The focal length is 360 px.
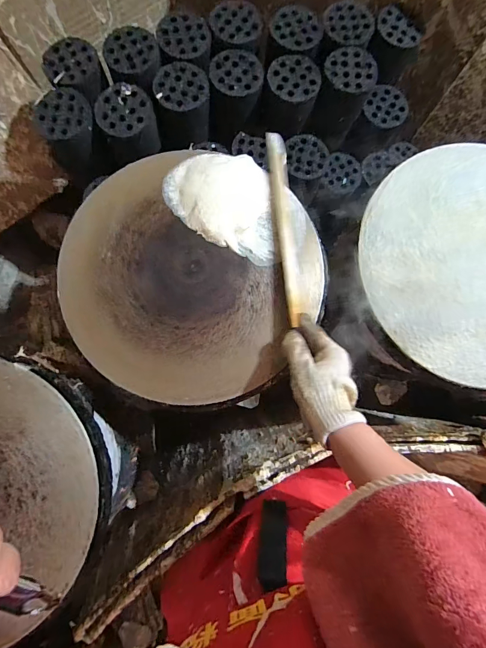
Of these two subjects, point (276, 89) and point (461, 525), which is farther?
point (276, 89)

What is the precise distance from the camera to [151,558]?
0.561 metres

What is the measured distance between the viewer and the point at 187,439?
44.60 inches

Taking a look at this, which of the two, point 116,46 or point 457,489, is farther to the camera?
point 116,46

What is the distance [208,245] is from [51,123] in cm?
38.5

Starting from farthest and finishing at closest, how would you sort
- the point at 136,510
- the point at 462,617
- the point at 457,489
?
the point at 136,510, the point at 457,489, the point at 462,617

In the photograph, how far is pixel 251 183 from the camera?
0.553m

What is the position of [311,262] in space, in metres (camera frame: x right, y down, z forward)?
(0.103, -0.092, 0.542)

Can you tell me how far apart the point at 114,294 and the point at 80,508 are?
29.3 cm

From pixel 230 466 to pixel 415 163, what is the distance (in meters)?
0.605

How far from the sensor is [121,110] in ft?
2.088

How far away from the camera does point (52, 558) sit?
0.473 meters

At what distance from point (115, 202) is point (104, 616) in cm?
63.2

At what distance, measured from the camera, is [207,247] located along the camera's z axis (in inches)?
20.87

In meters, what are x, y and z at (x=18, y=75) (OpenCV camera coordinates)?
(-0.472, -0.524, 0.759)

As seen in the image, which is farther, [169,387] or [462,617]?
[169,387]

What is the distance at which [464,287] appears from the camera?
54.2 centimetres

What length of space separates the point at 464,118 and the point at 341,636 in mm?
1345

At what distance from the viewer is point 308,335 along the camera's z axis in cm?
46.5

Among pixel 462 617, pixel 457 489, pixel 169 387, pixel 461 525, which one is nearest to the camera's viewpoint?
pixel 462 617

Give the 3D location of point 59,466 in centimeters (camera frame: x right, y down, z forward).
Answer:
(-24.5, 19.1, 48.3)

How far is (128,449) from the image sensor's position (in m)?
0.669

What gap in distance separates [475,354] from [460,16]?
695 millimetres
